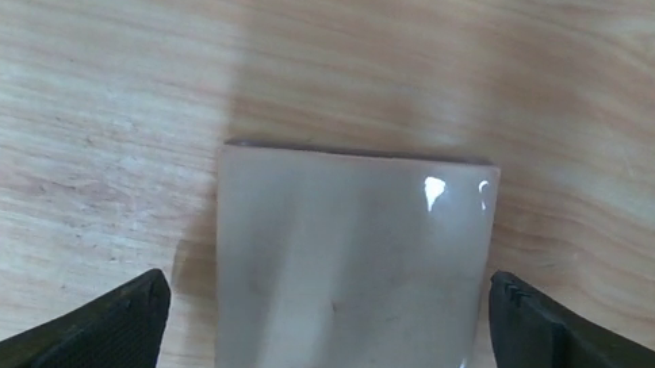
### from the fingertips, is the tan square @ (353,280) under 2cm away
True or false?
true

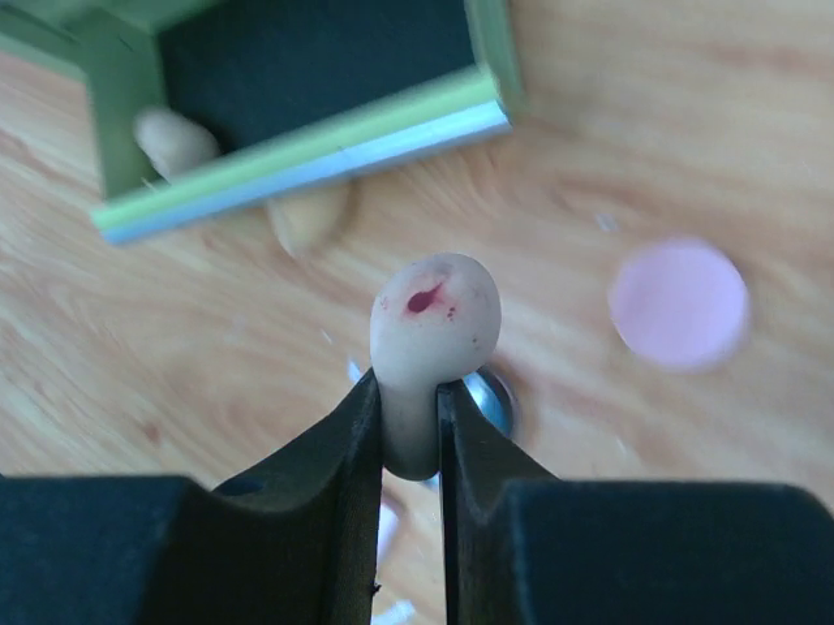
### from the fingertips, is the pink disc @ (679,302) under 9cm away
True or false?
false

